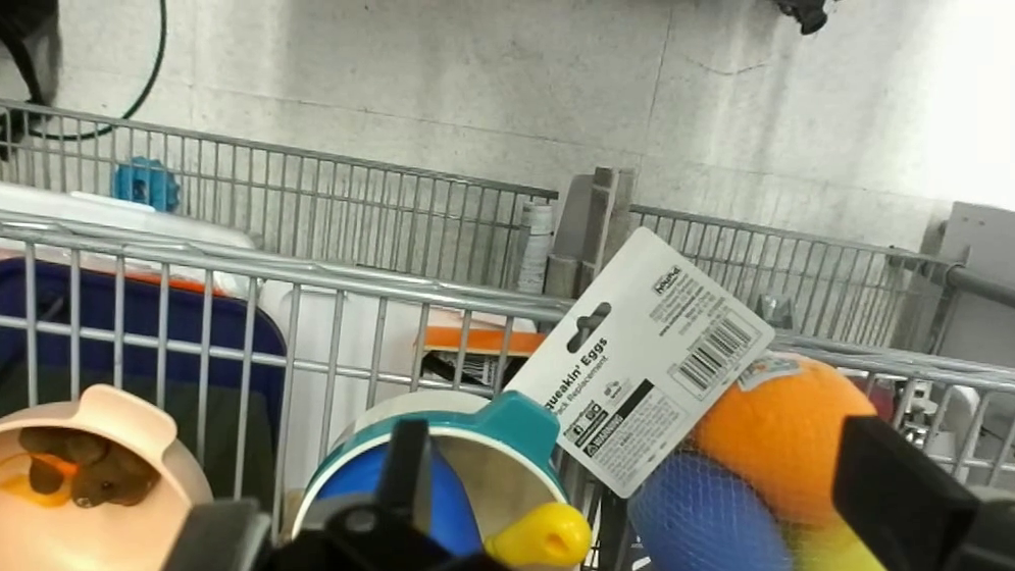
The bottle seen at (455,501) and the yellow handle seen at (546,534) are 4.2cm apart.
To grasp the yellow handle, the gripper must open about 2.6cm.
The bottle has a depth from the camera of 32.2cm.
The range from the camera to the yellow handle is 30.7cm.
